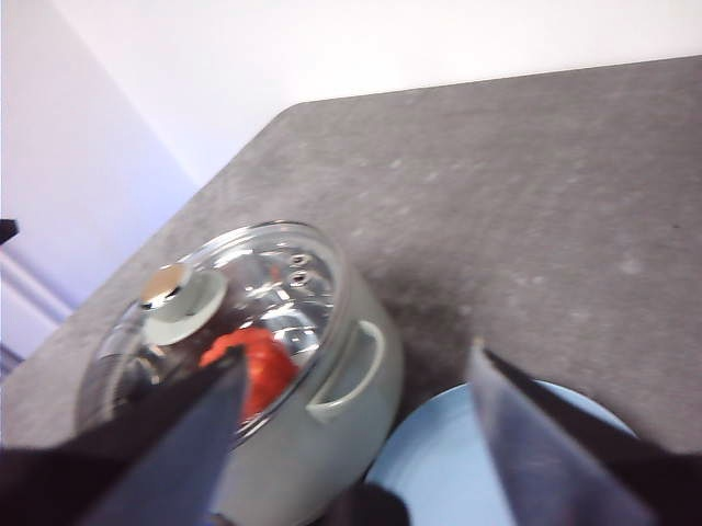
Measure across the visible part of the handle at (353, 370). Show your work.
Real size ≈ 7.0 cm
Opposite edges: (322, 422), (378, 329)
Apparent size = sqrt((378 - 322)^2 + (422 - 329)^2) = 109 px
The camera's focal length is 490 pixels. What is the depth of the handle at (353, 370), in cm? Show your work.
Depth = focal length * real size / apparent size = 490 * 7.0 / 109 = 31.5 cm
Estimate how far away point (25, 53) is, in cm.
109.7
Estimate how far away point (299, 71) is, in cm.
96.7
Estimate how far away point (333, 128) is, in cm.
87.8
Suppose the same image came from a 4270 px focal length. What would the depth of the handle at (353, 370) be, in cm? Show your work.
Depth = focal length * real size / apparent size = 4270 * 7.0 / 109 = 274.2 cm
